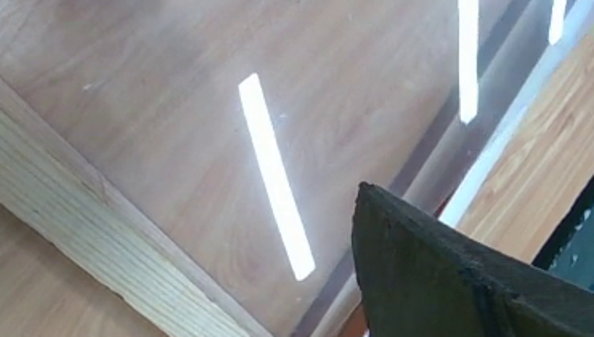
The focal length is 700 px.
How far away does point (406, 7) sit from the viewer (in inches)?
9.71

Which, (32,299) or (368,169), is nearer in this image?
(32,299)

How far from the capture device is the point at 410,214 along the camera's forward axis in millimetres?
130

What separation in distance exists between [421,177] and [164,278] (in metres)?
0.131

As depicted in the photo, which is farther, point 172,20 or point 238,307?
point 238,307

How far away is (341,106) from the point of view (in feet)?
0.772

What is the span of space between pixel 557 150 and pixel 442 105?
122 millimetres

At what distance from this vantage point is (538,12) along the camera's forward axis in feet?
1.045

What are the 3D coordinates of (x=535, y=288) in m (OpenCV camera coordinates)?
(0.031, 0.016, 0.101)

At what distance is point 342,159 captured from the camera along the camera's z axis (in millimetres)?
245

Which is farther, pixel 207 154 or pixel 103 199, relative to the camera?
pixel 207 154

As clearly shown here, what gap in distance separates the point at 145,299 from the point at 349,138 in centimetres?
9.8

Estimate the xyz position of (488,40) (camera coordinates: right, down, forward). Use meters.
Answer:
(0.075, -0.052, 0.294)

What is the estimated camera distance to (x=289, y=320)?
0.250m

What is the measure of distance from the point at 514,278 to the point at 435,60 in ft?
0.582

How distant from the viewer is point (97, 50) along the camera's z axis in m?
0.159

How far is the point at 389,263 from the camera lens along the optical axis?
0.433 feet

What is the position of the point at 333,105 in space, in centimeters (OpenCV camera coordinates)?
(1.1, -2.1, 23.2)

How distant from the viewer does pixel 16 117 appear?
0.482 ft

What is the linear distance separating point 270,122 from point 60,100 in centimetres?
7.4

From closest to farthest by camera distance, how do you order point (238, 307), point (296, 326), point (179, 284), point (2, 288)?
1. point (2, 288)
2. point (179, 284)
3. point (238, 307)
4. point (296, 326)

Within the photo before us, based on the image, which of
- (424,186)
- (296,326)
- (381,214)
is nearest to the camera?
(381,214)
